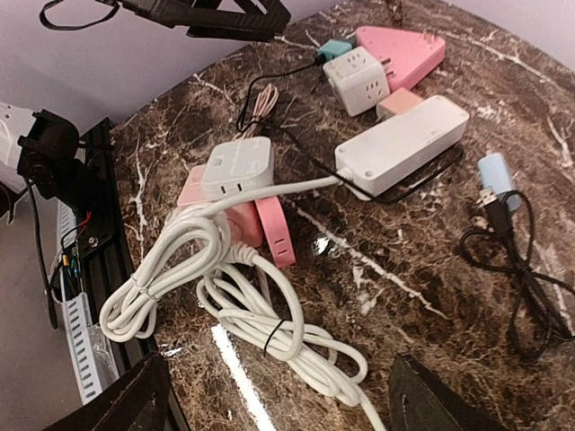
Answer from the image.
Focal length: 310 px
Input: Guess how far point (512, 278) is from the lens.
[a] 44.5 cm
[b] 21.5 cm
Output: [b]
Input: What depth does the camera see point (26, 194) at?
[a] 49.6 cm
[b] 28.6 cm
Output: [a]
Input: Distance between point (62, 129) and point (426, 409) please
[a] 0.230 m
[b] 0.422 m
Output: [b]
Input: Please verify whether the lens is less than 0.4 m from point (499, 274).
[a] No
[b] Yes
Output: [b]
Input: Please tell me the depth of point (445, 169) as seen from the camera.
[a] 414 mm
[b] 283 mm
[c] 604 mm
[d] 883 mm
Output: [b]
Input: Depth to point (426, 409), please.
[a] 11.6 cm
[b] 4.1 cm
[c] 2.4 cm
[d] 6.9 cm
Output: [d]
